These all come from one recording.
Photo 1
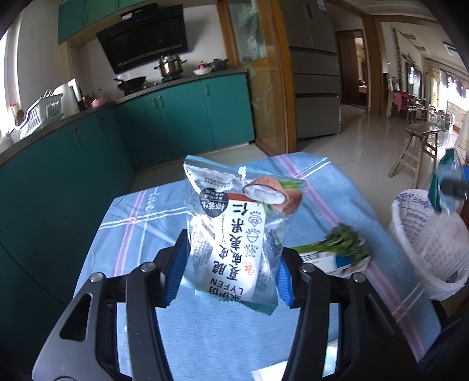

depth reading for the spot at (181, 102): 145.7 centimetres
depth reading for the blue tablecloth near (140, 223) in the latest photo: 32.2 centimetres
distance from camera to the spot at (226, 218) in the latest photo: 9.3 centimetres
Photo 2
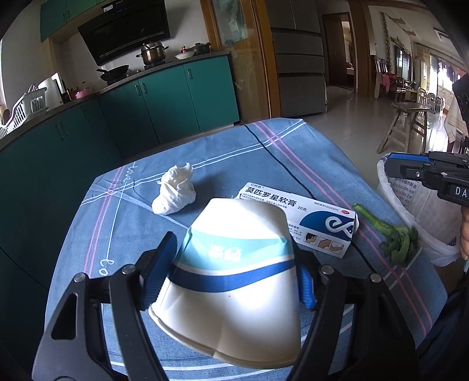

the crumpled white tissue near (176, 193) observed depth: 21.3 centimetres
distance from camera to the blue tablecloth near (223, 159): 33.2 centimetres
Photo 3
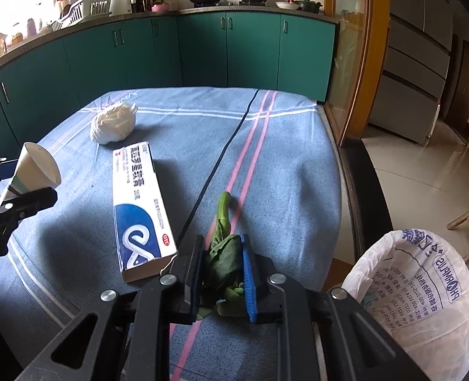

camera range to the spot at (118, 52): 80.6 centimetres
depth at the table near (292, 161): 20.7 centimetres
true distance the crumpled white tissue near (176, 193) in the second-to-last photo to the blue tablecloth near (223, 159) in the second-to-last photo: 14.5 centimetres
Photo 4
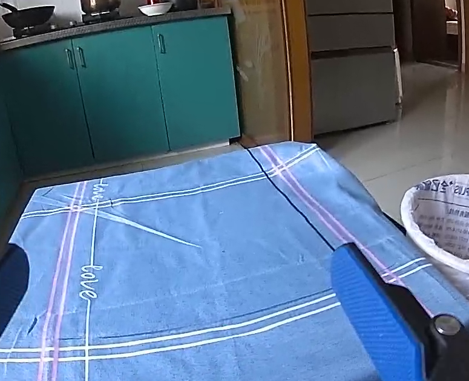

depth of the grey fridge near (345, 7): 187.4 centimetres
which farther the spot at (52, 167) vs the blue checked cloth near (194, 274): the spot at (52, 167)
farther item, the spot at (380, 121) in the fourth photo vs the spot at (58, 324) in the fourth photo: the spot at (380, 121) in the fourth photo
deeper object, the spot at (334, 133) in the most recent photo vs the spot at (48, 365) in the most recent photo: the spot at (334, 133) in the most recent photo
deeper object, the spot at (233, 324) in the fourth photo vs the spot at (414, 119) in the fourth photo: the spot at (414, 119) in the fourth photo
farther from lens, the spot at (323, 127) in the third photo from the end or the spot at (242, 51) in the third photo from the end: the spot at (323, 127) in the third photo from the end
